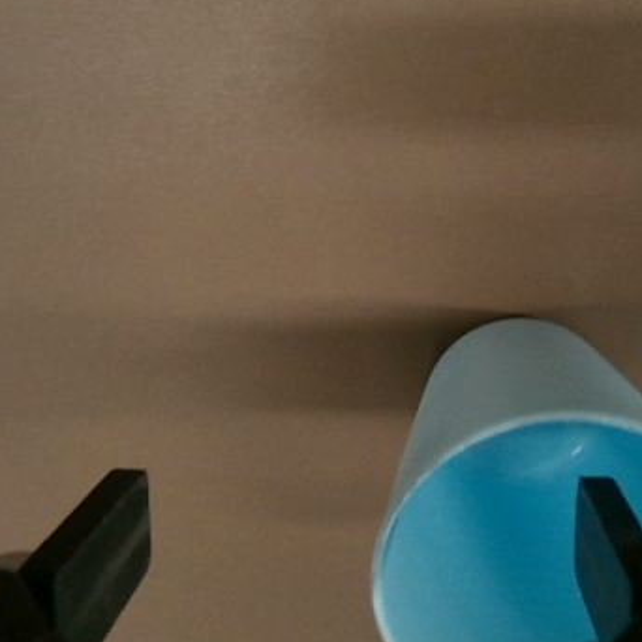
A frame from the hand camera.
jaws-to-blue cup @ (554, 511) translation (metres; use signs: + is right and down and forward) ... [0.053, 0.024, 0.049]
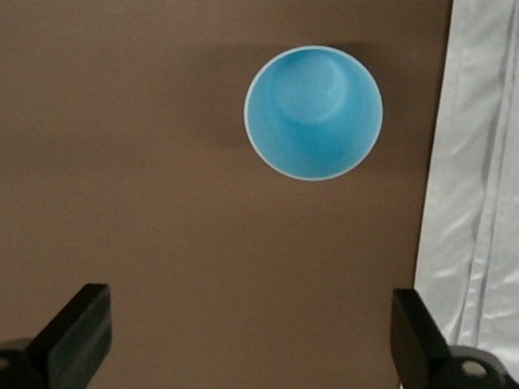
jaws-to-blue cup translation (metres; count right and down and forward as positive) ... [0.034, -0.059, 0.190]
